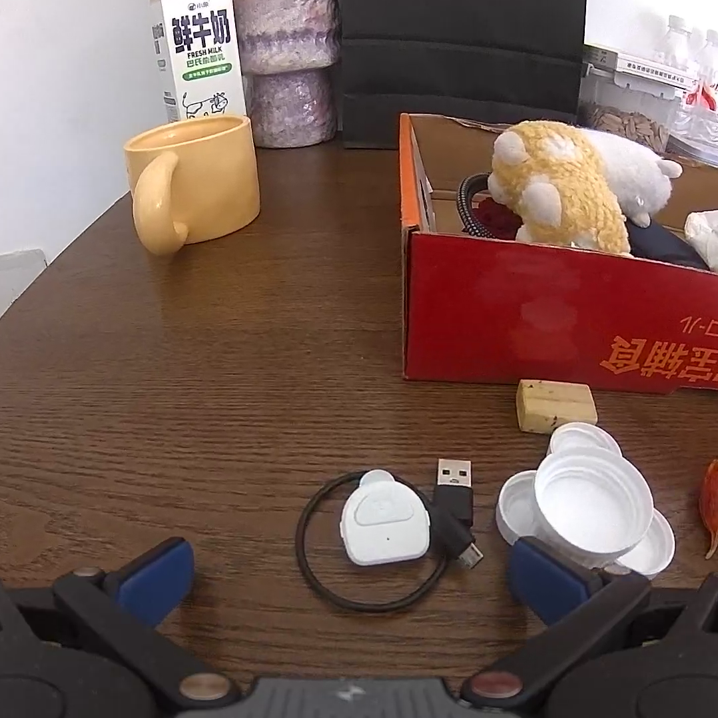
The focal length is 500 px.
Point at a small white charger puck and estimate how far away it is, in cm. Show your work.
Pixel: (382, 519)
Opposite edges: (377, 469), (389, 562)
Size in the image = sqrt((389 - 377)^2 + (562 - 469)^2) = 94 px
True size ≈ 3.1 cm
Depth = focal length * true size / size in the image = 500 * 3.1 / 94 = 16.5 cm
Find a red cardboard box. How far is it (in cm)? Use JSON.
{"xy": [489, 309], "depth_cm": 18.1}
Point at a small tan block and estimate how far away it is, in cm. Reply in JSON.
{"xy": [549, 405], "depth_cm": 18.7}
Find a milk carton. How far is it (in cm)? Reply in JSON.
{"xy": [194, 29], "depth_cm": 35.1}
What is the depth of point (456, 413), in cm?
20.2
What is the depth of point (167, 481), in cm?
18.2
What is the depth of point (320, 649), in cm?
13.6
